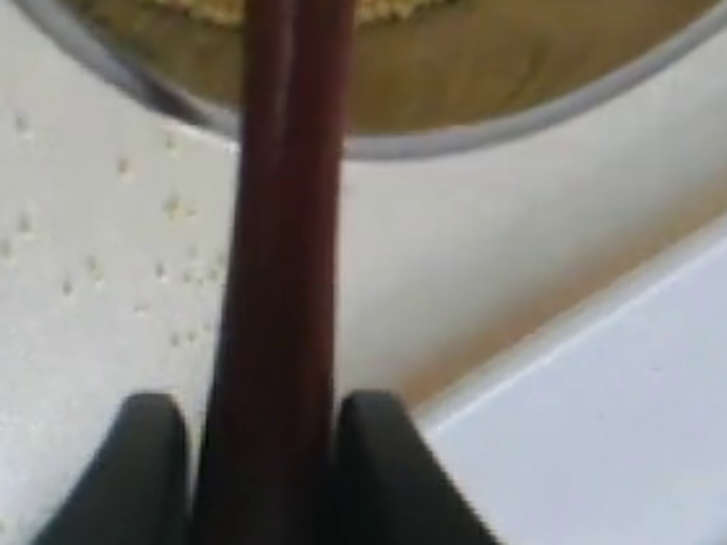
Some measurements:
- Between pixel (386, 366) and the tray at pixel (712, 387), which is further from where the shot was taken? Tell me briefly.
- The tray at pixel (712, 387) is deeper.
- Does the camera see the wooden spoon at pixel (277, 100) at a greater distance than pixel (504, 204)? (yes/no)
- No
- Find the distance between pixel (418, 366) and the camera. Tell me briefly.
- 26.9 centimeters from the camera.
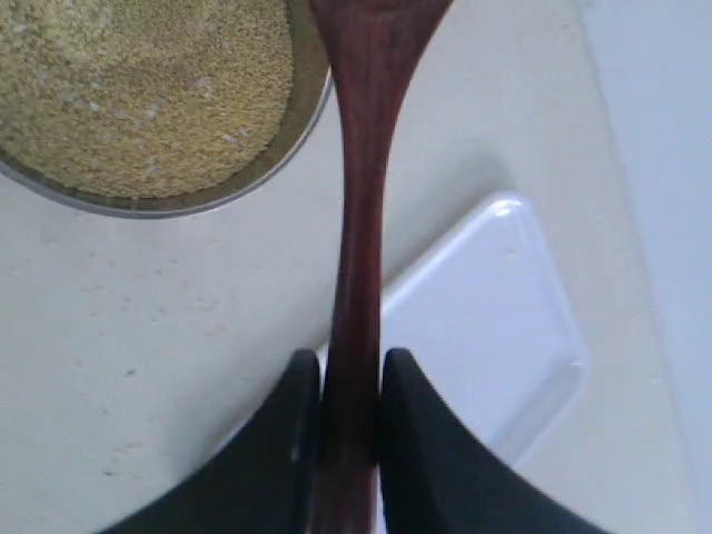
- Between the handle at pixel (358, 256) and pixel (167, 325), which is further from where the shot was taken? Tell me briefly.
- Pixel (167, 325) is deeper.
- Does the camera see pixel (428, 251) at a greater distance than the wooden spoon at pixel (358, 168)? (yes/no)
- Yes
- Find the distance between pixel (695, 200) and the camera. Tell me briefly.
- 38.2 centimeters from the camera.
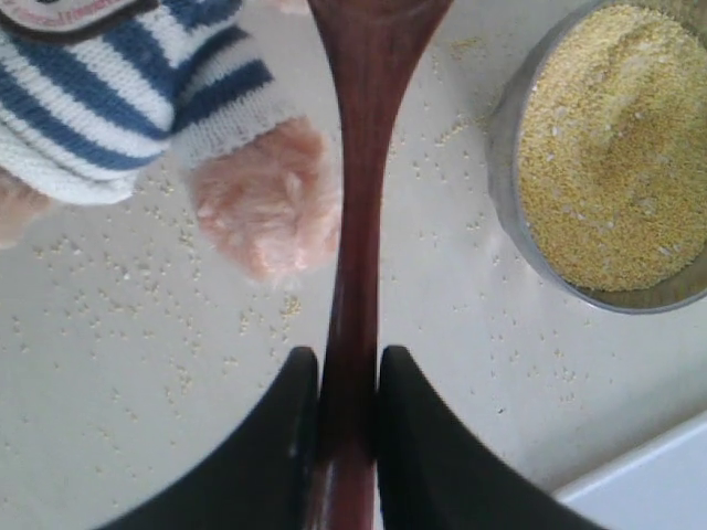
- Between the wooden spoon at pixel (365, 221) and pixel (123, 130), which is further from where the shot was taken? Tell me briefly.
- Pixel (123, 130) is deeper.
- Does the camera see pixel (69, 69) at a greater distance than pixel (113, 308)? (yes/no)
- No
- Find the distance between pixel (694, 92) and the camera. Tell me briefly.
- 25.2 centimeters from the camera.
